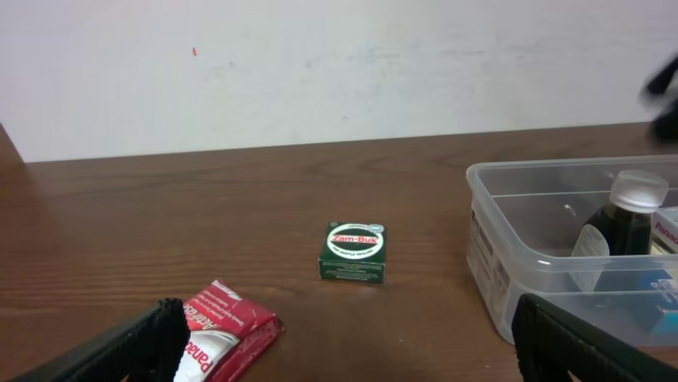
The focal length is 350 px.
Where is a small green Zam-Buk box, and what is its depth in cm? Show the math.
Position in the image: (352, 260)
Endpoints: (324, 250), (385, 254)
Size in the image = √((385 − 324)² + (254 − 250)²) = 61 px
Real size ≈ 5.8 cm
Depth = focal length × real size / size in the image = 350 × 5.8 / 61 = 33.3 cm
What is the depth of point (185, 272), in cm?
35.5
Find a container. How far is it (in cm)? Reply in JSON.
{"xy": [537, 197], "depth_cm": 32.3}
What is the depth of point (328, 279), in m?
0.336
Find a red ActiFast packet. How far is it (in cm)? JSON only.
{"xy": [234, 327], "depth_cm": 24.8}
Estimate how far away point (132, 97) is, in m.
0.562
